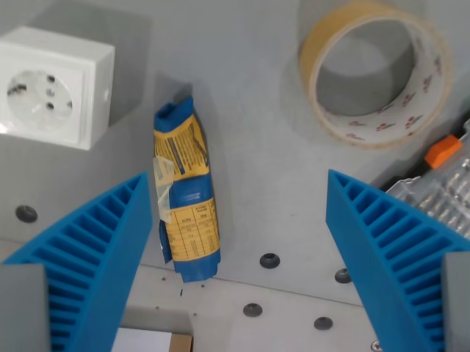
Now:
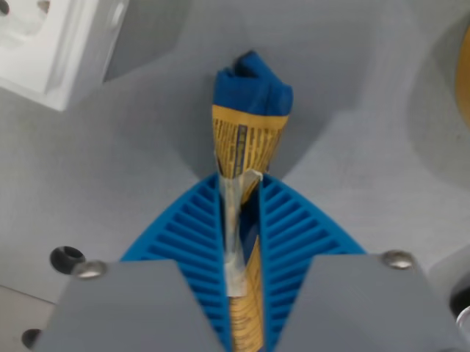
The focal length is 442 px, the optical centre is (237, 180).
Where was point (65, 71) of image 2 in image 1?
[86, 131]
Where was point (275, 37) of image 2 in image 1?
[194, 84]
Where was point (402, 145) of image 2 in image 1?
[285, 127]
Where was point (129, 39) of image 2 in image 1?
[117, 102]
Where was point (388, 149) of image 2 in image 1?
[277, 131]
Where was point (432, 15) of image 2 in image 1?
[275, 54]
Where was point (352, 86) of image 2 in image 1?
[245, 101]
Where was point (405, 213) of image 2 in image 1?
[301, 166]
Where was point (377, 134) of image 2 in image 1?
[268, 124]
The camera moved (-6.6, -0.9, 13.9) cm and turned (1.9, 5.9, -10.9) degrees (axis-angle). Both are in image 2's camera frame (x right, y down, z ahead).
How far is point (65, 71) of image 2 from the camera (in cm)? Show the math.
Match in image 1: (86, 131)
Lens distortion: small
Without the rotation = (86, 131) rotated by (-1.9, -5.9, 10.9) degrees = (45, 111)
Parallax in y = 111 - 71 = 40 px
Pixels from centre = 111 - 180 = -69 px
Depth = (focal length * move down - pixels from centre * move ahead) / parallax = (442 * (-0.9) - (-69) * 13.9) / 40 = (-397.8 - (-959.1)) / 40 = 561.3 / 40 = 14.0 cm
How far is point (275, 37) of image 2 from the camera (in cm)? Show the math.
Match in image 1: (194, 84)
Lens distortion: small
Without the rotation = (194, 84) rotated by (-1.9, -5.9, 10.9) degrees = (166, 87)
Parallax in x = 166 - 275 = -109 px
Pixels from centre = 166 - 237 = -71 px
Depth = (focal length * move right - pixels from centre * move ahead) / parallax = (442 * (-6.6) - (-71) * 13.9) / (-109) = (-2917.2 - (-986.9)) / (-109) = -1930.3 / (-109) = 17.7 cm
